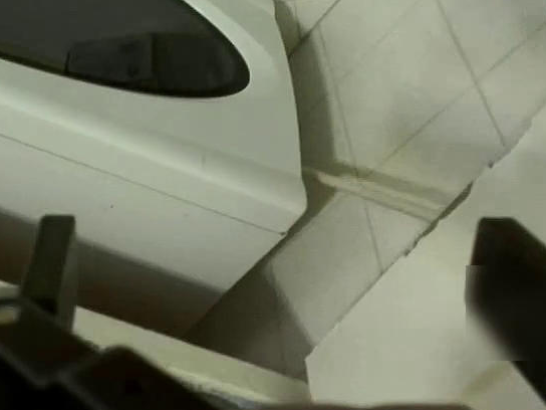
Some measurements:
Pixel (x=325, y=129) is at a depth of 0.61 metres.
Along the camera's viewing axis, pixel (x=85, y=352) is 0.10 metres out.
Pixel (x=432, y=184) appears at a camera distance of 0.49 metres.
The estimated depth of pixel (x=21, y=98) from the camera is 0.37 metres.
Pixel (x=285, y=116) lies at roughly 0.51 metres from the camera.
